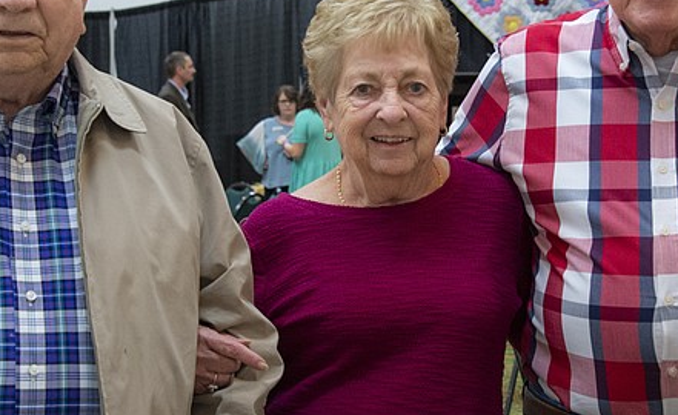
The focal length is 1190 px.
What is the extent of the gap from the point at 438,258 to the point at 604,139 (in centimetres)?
32

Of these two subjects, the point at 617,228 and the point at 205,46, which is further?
the point at 205,46

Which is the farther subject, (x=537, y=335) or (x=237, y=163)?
(x=237, y=163)

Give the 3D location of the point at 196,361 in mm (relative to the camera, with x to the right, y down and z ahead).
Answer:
(-209, 226, 1757)

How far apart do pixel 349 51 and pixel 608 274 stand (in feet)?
1.75

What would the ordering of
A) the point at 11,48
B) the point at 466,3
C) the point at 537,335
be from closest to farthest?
the point at 11,48 → the point at 537,335 → the point at 466,3

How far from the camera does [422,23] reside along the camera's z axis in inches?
74.6

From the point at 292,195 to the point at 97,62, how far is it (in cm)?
1057

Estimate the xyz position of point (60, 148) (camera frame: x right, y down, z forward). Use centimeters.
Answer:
(-41, -9, 174)

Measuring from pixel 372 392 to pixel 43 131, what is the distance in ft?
2.12

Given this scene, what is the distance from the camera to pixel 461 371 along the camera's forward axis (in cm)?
189

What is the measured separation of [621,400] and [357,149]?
1.85 ft

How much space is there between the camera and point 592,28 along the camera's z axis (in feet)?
6.39

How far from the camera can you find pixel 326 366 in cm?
191

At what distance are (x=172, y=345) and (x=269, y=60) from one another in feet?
31.4

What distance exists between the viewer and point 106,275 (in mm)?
1637

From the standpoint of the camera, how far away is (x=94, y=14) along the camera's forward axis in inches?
476

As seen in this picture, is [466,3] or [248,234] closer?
[248,234]

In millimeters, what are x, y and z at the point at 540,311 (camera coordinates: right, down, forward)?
(326, 168, 1936)

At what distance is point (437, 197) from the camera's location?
1.96 meters

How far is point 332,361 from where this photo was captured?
1.91 metres

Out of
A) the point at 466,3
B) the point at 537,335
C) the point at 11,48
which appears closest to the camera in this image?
the point at 11,48

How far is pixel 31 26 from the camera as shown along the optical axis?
1665mm
